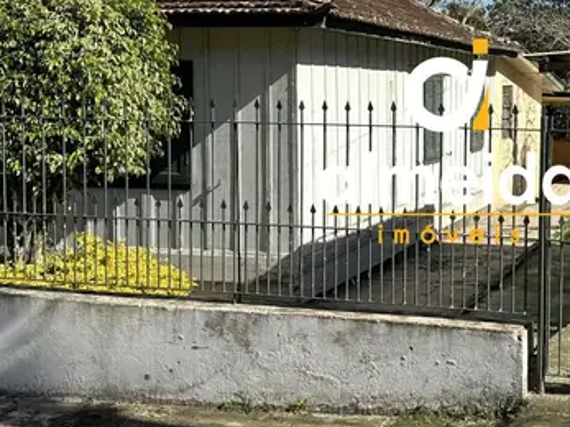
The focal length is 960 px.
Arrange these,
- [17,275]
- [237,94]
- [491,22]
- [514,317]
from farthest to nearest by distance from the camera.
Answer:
[491,22], [237,94], [17,275], [514,317]

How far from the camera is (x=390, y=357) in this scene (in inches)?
242

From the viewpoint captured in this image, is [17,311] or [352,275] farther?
[352,275]

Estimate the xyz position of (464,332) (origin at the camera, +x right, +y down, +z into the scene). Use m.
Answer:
(1.12, 0.75, 5.97)

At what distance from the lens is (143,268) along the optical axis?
8.20 m

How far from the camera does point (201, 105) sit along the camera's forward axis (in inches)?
370

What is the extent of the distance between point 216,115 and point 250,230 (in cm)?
115

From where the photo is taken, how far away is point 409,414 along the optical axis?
617 centimetres

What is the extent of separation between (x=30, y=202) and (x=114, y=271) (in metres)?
1.14

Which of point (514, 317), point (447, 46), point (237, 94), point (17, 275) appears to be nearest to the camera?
point (514, 317)

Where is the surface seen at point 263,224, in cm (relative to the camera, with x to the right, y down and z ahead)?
(-13, 7, 652)

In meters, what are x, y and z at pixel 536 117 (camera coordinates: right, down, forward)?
(5.95, -2.27, 22.08)

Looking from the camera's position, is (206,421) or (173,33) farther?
(173,33)

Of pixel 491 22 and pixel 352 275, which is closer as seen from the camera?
pixel 352 275

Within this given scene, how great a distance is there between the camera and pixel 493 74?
15.9 metres

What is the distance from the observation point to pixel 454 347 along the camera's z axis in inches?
236

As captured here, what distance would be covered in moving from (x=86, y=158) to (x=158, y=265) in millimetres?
1325

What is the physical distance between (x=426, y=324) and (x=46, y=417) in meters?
2.62

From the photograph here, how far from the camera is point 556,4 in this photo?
30.2 m

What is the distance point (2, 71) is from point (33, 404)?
2.58 m

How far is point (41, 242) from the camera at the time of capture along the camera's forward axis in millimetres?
7729

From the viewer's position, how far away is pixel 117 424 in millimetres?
6546

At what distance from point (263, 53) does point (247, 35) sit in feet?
0.79
